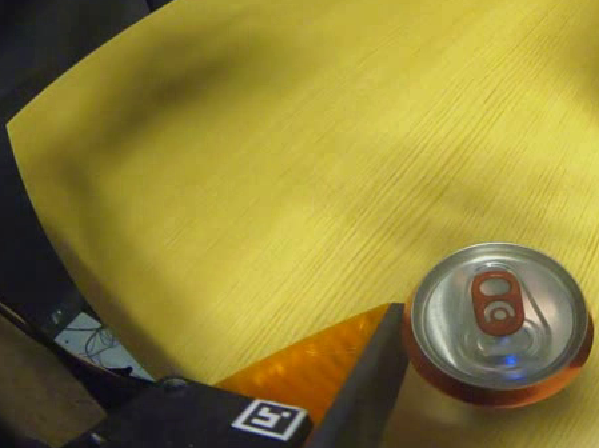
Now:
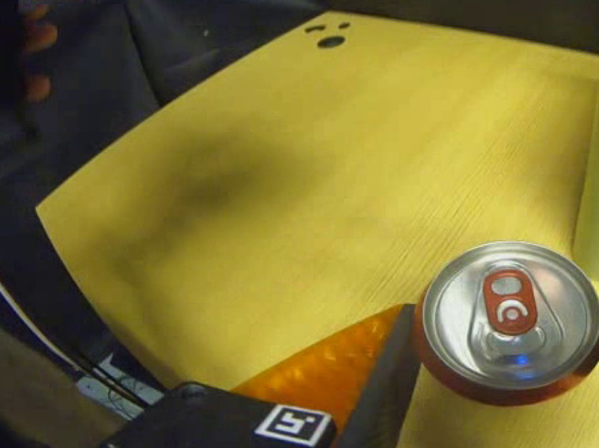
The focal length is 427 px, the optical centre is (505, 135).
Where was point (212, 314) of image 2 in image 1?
[164, 225]
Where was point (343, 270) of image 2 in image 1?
[335, 167]
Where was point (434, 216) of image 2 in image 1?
[456, 107]
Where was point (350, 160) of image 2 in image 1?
[355, 49]
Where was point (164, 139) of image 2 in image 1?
[147, 41]
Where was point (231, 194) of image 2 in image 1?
[210, 87]
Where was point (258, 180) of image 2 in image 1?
[241, 71]
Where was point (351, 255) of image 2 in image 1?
[347, 149]
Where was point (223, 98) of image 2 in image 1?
out of view
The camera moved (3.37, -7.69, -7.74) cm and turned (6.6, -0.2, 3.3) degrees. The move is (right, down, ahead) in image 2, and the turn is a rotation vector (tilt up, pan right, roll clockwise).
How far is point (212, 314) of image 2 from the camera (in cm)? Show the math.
In image 1: (164, 225)
Lens distortion: too large to triangulate
Depth by eye ≈ 29.8 cm
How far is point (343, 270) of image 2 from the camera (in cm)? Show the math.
In image 1: (335, 167)
Lens distortion: too large to triangulate
Depth by eye ≈ 36.1 cm
